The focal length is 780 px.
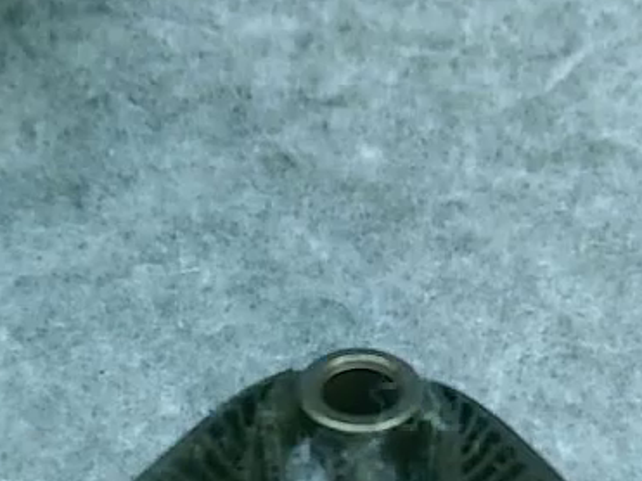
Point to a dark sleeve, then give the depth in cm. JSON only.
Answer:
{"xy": [357, 461], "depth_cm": 10.9}

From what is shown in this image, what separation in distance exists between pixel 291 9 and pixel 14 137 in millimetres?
64

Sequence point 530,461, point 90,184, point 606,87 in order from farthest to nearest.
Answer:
point 90,184 → point 606,87 → point 530,461

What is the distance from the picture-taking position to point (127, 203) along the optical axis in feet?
0.550

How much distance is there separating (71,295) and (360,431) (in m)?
0.086

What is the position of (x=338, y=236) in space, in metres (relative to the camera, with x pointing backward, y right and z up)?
(-0.159, 0.004, 0.001)

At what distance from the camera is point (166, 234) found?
0.545ft

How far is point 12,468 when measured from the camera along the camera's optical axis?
17.2cm

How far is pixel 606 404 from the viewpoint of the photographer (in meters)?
0.148

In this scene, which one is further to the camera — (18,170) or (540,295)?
(18,170)

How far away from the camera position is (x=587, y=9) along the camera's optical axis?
0.150 m

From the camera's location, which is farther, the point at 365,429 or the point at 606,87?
the point at 606,87

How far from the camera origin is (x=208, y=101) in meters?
0.165

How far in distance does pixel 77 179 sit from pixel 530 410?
105 millimetres

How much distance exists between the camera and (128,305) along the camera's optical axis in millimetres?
167

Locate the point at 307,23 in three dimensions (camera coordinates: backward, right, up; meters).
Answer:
(-0.161, -0.003, 0.044)

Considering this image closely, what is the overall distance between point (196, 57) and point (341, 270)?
53mm

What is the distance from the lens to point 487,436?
0.356ft
